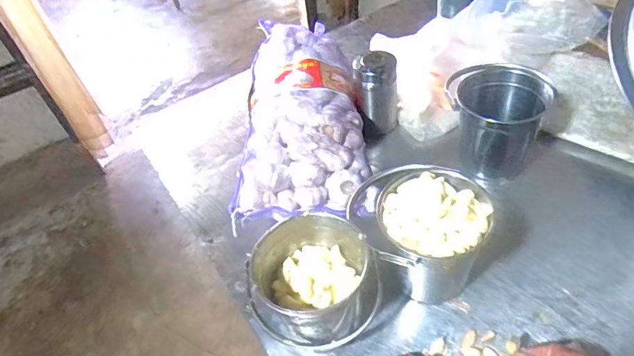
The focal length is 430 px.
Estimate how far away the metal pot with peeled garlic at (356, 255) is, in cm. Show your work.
Edges: (314, 212), (315, 350)
Physical size ~ 17.4 cm
Size in pixels = sqrt((315 - 314)**2 + (350 - 212)**2) = 138 px
Distance = focal length * physical size / size in pixels = 430 * 17.4 / 138 = 54.2 cm
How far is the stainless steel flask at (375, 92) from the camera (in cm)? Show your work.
Edges: (373, 50), (377, 134)
Physical size ~ 15.4 cm
Size in pixels = sqrt((377 - 373)**2 + (134 - 50)**2) = 84 px
Distance = focal length * physical size / size in pixels = 430 * 15.4 / 84 = 78.8 cm
